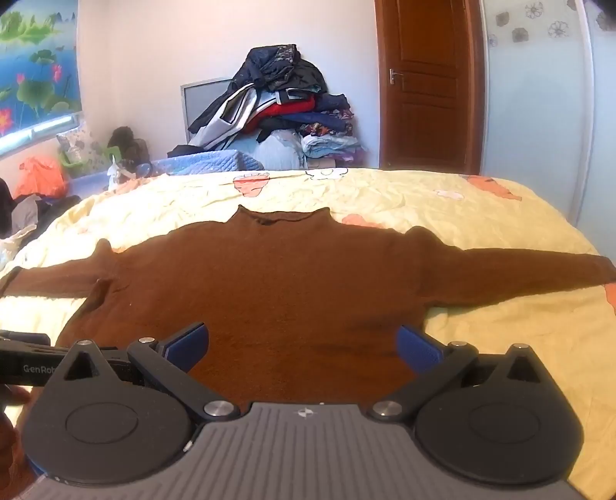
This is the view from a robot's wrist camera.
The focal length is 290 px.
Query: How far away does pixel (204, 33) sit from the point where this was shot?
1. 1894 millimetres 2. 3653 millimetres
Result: 1
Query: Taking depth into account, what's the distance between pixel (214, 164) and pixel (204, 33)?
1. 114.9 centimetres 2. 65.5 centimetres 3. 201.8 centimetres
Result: 3
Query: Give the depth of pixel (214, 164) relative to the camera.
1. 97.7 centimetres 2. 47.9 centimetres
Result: 1
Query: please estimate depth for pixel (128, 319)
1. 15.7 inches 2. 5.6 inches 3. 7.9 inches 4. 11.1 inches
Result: 4
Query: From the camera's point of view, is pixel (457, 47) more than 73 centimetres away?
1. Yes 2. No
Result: 1
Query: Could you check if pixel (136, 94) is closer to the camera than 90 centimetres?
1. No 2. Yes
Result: 1
